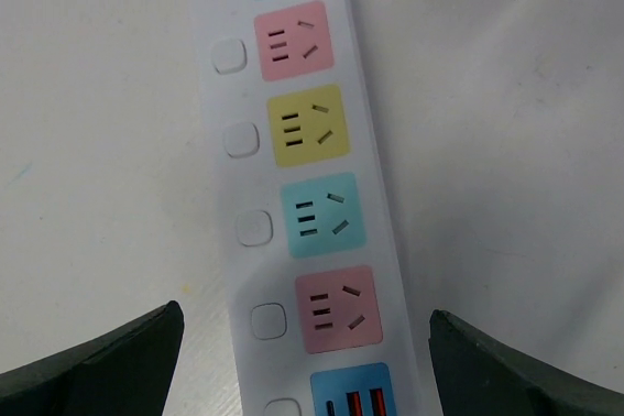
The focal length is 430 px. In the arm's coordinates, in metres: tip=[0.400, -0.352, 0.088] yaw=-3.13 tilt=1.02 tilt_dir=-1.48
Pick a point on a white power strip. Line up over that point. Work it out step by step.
White power strip: at (327, 362)
Going straight down, the gripper lands at: (319, 319)
Error right in the image ≈ 0.004 m
Error up in the image ≈ -0.018 m
Image right, in the arm's axes = (cos(yaw), sin(yaw)) = (cos(-3.13), sin(-3.13)) = (-1.000, -0.012)
Image up, in the arm's axes = (-sin(yaw), cos(yaw)) = (0.012, -1.000)
Move = error right * image right + error up * image up = 0.004 * (-1.000, -0.012) + (-0.018) * (0.012, -1.000) = (-0.004, 0.018) m
Goal = tip + move = (0.400, -0.352) + (-0.004, 0.018) = (0.396, -0.334) m
Distance to move = sqrt((-0.004)^2 + 0.018^2) = 0.018 m
Lined up before the move (within 0.02 m)? 0.018 < 0.02, so yes
